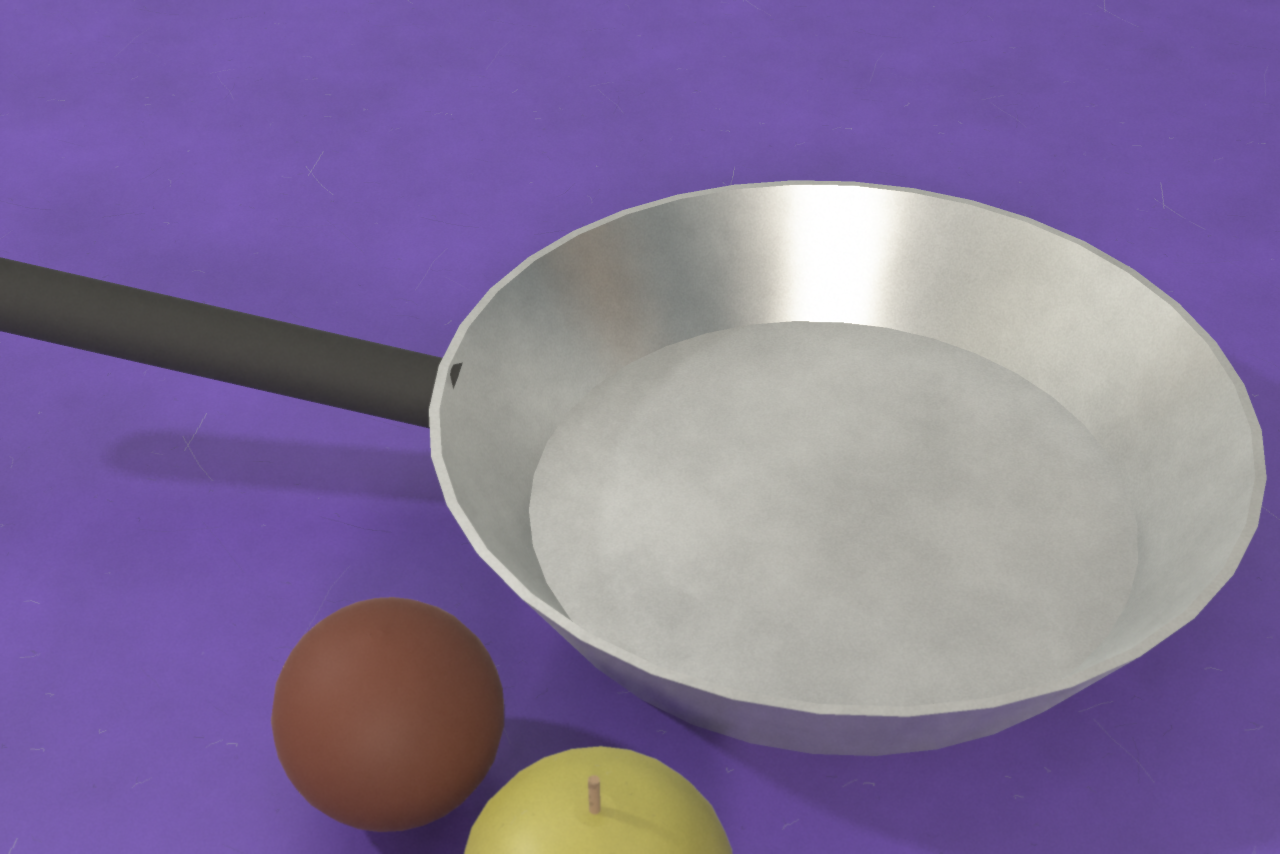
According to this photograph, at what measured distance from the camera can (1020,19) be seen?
0.761m

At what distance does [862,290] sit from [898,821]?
214mm

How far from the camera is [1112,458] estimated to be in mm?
518

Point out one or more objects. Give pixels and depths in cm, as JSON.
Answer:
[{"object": "ball", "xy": [387, 714], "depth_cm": 38.0}]

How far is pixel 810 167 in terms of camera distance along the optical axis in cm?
66.2

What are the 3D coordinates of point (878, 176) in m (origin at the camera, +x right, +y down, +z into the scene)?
(0.096, -0.101, 0.656)

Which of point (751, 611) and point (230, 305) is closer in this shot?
point (751, 611)

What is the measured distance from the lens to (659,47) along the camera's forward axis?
2.435 feet

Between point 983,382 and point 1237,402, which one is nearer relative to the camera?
point 1237,402

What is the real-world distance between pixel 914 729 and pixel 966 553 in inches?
3.75

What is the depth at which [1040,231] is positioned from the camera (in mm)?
546

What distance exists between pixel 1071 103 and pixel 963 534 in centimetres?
28.4

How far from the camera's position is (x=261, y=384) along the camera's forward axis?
491 mm

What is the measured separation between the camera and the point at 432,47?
743 mm

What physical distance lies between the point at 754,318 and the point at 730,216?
37mm

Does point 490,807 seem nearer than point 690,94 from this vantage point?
Yes

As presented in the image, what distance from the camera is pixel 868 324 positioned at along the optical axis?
0.573 metres

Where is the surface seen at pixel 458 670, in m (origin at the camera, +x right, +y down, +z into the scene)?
(-0.044, 0.058, 0.392)
